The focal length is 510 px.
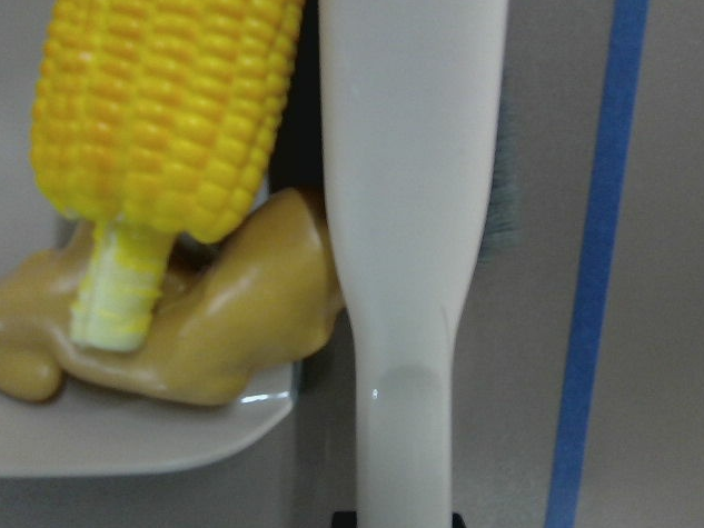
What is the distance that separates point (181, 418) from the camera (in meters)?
0.153

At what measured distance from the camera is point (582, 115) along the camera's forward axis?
0.495 feet

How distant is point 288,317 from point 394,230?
0.035 m

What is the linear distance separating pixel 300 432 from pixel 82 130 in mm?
111

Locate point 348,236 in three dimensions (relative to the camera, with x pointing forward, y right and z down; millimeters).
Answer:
(119, -1, -6)

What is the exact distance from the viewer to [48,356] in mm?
136

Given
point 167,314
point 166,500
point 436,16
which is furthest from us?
point 166,500

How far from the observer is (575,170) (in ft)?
0.505

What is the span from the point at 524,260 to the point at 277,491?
0.111 m

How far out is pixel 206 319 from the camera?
12.7cm

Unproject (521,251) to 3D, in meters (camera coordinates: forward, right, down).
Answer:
(0.158, 0.052, -0.004)

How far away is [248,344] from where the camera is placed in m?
0.130

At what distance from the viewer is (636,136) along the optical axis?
15.2cm

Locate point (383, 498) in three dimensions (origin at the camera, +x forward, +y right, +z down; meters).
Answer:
(0.121, 0.007, 0.055)

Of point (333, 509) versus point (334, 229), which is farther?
point (333, 509)

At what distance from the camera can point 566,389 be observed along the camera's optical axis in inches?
6.56

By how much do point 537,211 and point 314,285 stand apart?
2.95 inches

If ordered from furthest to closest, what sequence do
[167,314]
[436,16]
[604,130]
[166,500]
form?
1. [166,500]
2. [604,130]
3. [167,314]
4. [436,16]

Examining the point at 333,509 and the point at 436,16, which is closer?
the point at 436,16

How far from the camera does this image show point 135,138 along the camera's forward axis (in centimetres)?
10.8

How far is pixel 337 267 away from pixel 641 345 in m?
0.107

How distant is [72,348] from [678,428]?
0.614 ft

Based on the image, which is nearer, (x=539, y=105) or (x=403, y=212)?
(x=403, y=212)
